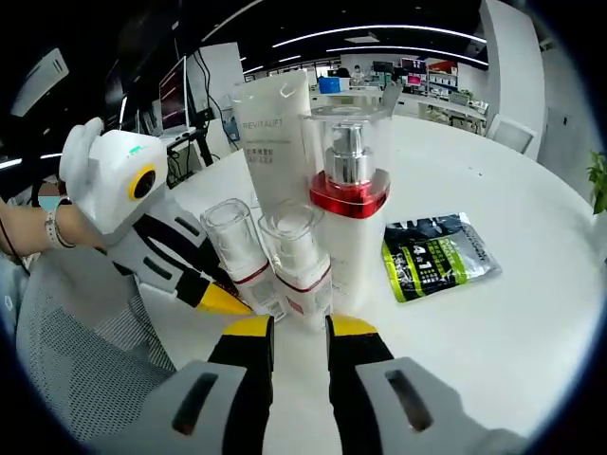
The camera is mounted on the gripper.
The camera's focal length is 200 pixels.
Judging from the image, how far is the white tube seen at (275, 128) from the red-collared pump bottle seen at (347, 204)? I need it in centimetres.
5.6
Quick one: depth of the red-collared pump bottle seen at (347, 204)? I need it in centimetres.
9.0
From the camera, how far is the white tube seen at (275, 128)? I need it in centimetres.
9.8
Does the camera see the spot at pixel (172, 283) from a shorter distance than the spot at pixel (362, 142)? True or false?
false
